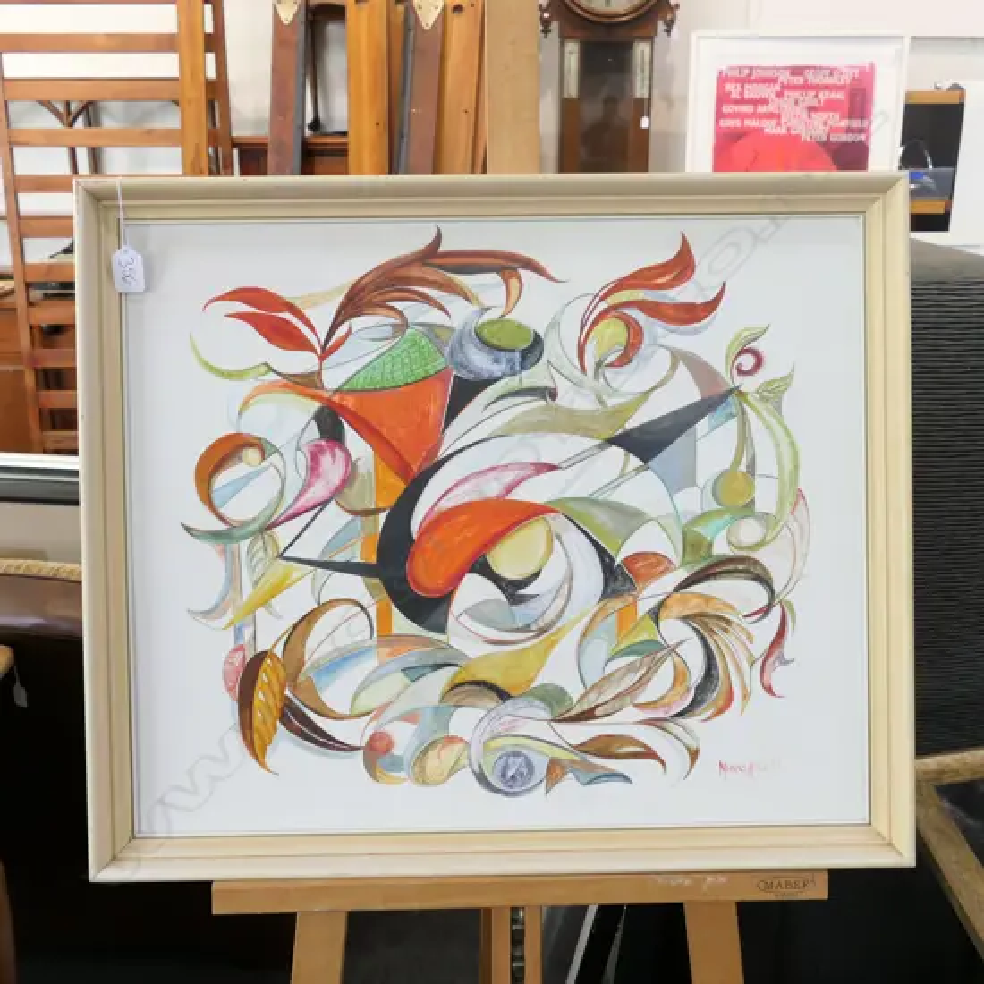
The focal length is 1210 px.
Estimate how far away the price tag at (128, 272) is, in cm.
98.0
